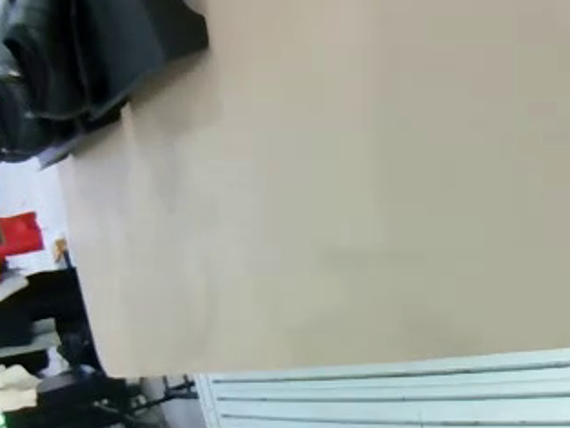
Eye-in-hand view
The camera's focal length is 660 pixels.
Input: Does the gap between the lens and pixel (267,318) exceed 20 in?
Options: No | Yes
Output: Yes
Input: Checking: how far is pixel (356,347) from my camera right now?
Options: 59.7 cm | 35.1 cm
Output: 59.7 cm
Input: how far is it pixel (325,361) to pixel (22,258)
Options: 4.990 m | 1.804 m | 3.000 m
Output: 1.804 m
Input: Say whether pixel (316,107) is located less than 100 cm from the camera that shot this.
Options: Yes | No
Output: Yes
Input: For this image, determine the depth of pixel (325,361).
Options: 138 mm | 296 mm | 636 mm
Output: 636 mm
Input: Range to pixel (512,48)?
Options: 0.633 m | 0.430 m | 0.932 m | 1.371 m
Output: 0.430 m
